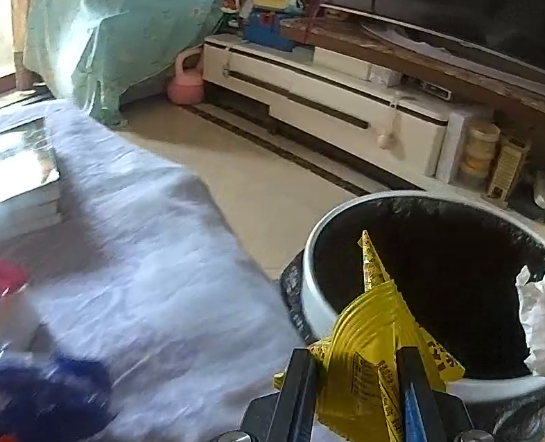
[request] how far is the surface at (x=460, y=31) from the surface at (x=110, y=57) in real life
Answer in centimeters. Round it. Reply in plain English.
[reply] About 121 cm apart.
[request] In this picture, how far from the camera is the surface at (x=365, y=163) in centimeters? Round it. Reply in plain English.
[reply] Roughly 145 cm from the viewpoint.
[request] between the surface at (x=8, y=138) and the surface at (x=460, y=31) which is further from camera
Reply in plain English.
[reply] The surface at (x=460, y=31), by depth.
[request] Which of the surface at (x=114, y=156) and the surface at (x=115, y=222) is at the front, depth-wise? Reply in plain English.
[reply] The surface at (x=115, y=222), it seems.
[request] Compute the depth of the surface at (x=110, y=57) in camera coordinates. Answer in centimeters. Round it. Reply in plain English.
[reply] It's about 151 cm away.
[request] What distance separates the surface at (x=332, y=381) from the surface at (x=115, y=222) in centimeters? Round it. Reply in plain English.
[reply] Estimated: 30 cm.
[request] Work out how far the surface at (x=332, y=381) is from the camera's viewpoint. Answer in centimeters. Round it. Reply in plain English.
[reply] Looks like 11 cm.
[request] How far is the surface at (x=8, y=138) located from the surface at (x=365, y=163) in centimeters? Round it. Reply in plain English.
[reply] ~120 cm
